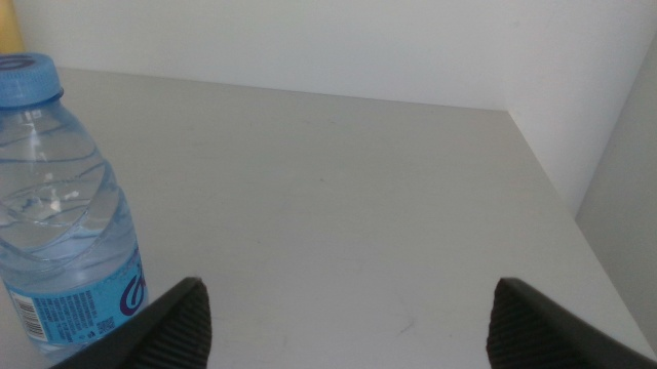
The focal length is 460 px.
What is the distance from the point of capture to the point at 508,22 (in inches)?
22.10

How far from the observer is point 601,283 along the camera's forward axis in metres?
0.346

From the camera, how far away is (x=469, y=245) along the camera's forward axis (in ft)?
1.224

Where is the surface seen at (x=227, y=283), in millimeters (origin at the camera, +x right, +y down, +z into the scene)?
(-64, 66, 317)

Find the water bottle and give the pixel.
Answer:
(62, 205)

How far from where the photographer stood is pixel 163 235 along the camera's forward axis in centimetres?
35.4

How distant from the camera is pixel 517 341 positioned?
102 millimetres

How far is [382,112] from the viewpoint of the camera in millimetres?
598

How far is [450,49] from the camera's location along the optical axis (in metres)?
0.584

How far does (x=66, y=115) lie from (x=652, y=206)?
0.600 metres

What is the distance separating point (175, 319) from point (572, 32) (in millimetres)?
613

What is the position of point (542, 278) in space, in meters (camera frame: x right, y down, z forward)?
(0.164, 0.068, 0.346)

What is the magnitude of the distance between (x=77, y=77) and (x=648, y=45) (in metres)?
0.722

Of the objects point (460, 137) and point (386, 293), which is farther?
point (460, 137)

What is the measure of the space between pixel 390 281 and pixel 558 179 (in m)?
0.464

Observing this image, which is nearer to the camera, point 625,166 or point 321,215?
point 321,215

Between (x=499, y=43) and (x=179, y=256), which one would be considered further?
(x=499, y=43)

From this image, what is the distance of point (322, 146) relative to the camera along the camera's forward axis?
19.84 inches
